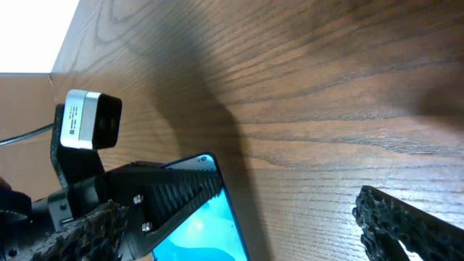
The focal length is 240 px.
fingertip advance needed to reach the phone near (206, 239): 6.9 cm.
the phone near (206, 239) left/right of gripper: Left.
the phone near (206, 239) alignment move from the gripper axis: 2.0 cm to the left; 9.5 cm down.
